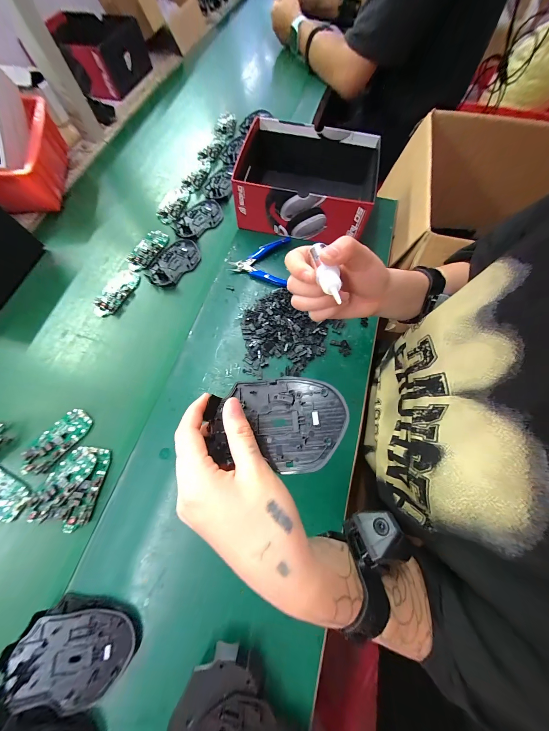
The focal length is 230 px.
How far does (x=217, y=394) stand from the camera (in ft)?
1.168

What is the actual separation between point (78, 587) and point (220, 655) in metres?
0.178

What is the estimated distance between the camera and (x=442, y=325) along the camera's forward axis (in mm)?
241

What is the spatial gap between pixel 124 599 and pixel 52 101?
3.202 ft

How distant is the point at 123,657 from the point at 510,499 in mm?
395

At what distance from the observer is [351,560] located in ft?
0.626

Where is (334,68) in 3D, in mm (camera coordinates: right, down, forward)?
(162, -803, 630)

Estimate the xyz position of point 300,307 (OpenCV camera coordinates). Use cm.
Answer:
(2.7, -6.0, 24.3)

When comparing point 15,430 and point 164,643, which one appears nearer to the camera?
point 164,643

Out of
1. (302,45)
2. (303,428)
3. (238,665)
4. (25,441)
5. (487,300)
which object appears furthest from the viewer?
(302,45)

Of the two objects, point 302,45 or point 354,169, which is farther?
point 302,45

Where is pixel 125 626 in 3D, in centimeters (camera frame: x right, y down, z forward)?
(-16.3, 28.6, 25.5)

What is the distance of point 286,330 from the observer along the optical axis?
0.385 metres

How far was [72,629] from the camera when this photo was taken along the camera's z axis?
9.61 inches

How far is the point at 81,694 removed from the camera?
0.761ft

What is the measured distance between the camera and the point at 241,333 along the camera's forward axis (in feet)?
1.268

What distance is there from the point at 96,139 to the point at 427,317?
32.26 inches

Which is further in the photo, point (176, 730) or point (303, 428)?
point (176, 730)

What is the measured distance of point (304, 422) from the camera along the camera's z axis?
18.6 centimetres

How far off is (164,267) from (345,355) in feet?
1.209

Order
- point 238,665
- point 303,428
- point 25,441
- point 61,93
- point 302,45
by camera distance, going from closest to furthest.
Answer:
point 303,428
point 238,665
point 25,441
point 61,93
point 302,45

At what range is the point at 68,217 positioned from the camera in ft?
1.699

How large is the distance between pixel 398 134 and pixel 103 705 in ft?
5.442
